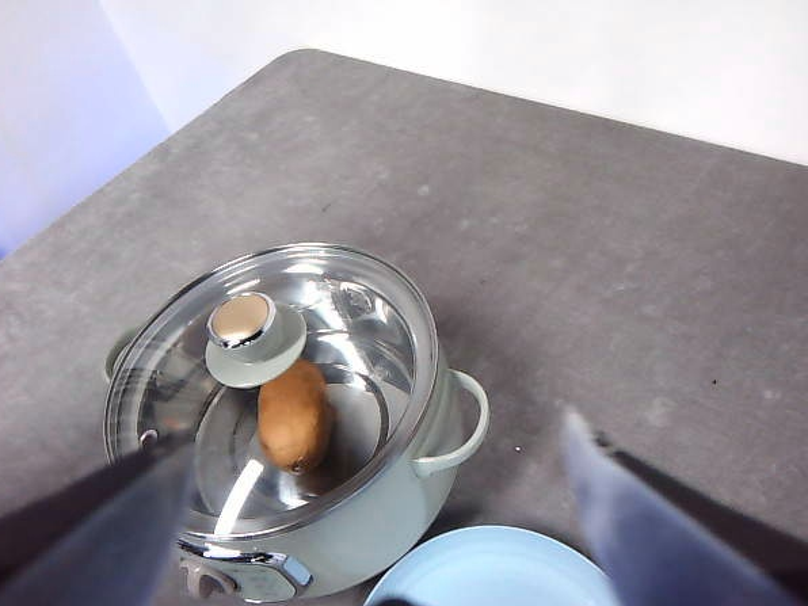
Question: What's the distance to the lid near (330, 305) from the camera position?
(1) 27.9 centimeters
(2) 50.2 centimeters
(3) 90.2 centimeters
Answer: 2

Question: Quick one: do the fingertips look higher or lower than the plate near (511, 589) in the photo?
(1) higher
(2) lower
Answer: 1

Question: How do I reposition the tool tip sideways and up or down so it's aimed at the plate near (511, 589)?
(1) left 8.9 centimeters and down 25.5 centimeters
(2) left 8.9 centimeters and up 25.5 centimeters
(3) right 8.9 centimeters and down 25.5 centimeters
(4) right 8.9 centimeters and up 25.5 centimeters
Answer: 3

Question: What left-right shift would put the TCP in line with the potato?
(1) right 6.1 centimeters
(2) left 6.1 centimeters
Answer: 2

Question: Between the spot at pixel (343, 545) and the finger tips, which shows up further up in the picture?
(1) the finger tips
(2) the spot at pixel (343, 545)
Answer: 1

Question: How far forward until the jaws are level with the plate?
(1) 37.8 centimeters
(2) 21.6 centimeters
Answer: 2

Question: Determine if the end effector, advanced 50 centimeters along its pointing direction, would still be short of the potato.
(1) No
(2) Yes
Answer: 1

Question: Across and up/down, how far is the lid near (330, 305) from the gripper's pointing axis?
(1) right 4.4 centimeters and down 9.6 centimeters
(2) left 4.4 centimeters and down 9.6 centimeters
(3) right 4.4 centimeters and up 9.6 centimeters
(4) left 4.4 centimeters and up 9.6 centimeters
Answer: 2

